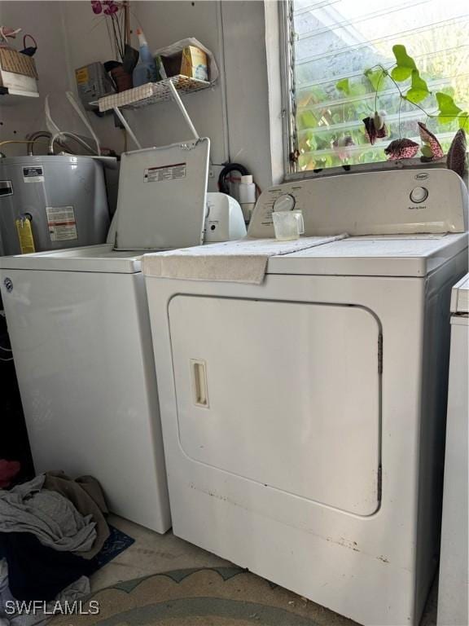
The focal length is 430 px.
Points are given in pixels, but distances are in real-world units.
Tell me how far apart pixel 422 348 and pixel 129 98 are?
1724mm

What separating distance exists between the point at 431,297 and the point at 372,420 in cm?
29

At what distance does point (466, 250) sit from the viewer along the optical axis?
121 centimetres

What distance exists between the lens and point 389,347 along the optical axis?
895mm

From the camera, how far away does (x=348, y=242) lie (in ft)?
4.02

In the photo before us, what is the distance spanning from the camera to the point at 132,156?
1941 millimetres

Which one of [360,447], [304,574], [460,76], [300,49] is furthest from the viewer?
[300,49]

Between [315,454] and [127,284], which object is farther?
[127,284]

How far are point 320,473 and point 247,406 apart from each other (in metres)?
0.24

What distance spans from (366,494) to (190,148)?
1395 millimetres

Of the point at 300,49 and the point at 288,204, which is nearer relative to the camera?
the point at 288,204

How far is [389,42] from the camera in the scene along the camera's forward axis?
1644 millimetres

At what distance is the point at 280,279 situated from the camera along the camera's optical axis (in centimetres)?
101

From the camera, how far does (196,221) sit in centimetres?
169

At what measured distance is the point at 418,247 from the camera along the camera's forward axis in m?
0.98

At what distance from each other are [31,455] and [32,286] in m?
0.86

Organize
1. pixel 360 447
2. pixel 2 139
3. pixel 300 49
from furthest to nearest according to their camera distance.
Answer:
pixel 2 139 → pixel 300 49 → pixel 360 447

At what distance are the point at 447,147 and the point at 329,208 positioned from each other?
0.54 meters

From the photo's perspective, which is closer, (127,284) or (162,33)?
(127,284)

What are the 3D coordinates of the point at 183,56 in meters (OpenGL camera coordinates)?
(-0.21, 1.08, -1.82)

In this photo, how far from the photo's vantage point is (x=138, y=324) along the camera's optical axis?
4.31ft

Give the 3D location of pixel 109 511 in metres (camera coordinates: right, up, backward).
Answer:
(-0.47, -0.74, -1.62)

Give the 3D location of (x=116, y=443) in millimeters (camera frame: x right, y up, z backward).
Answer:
(-408, -453, -1498)
